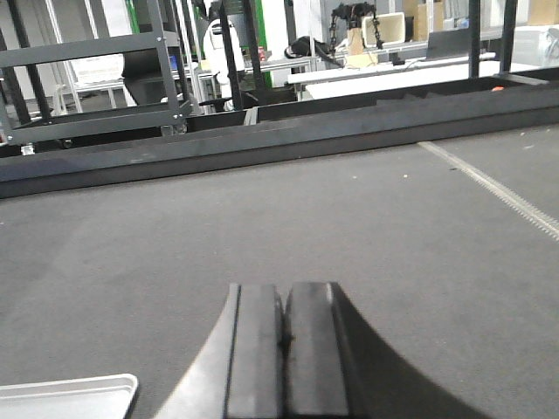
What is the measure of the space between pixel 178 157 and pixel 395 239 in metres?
0.598

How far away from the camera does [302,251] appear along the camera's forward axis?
2.000 feet

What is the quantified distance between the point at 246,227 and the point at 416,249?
0.272 m

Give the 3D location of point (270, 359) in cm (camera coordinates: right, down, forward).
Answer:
(-0.2, 3.1, 8.1)

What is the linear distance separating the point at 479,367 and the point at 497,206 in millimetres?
354

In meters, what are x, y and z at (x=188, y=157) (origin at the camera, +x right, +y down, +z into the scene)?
(-0.215, -0.089, 1.026)

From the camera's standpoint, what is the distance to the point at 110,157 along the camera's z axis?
40.06 inches

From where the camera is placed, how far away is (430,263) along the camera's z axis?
21.28 inches

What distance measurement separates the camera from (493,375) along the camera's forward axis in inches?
14.39

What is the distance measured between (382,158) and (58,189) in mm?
759

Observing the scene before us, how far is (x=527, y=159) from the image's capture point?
2.727ft

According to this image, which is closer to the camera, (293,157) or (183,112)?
(293,157)

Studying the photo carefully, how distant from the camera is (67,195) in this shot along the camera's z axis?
992 mm

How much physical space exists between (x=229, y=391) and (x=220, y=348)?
0.012 m

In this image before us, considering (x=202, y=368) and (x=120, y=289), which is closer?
(x=202, y=368)

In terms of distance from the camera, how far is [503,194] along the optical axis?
2.292ft

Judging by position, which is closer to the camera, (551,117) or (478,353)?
(478,353)

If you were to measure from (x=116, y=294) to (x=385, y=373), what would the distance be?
551 mm

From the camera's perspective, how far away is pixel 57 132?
5.425ft

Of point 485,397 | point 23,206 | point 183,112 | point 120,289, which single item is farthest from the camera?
point 183,112

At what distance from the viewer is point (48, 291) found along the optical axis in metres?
0.592

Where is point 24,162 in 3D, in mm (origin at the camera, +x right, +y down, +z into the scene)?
(-587, -75, 1009)

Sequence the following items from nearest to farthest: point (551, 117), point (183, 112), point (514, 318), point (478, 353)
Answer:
1. point (478, 353)
2. point (514, 318)
3. point (551, 117)
4. point (183, 112)
